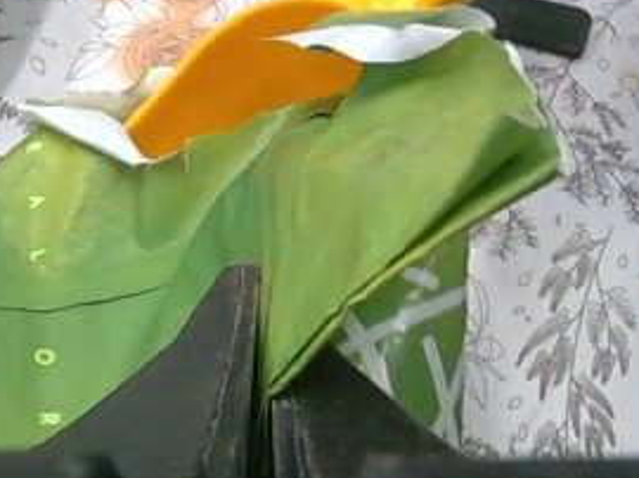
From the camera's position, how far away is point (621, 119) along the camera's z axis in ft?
1.242

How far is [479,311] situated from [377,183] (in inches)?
9.19

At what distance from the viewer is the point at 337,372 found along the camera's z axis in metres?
0.101

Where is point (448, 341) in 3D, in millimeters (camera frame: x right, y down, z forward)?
(24, 19, 180)

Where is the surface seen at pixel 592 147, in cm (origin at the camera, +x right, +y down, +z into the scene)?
(10.8, -3.6, 37.1)

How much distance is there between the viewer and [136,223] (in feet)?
0.620

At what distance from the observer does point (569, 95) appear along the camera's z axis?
38.5 centimetres

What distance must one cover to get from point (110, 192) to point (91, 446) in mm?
121

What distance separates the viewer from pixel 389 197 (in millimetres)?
105

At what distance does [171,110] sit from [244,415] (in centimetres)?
12.7

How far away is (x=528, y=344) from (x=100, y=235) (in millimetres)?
185

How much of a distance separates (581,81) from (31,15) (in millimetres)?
243

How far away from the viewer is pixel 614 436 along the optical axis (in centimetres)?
31.1

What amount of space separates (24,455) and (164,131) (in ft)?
0.584

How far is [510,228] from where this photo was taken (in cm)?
35.2

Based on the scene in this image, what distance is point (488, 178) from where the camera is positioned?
102mm

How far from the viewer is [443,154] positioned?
0.342 ft

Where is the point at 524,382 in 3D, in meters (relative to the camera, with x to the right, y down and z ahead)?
(0.069, 0.048, 0.321)
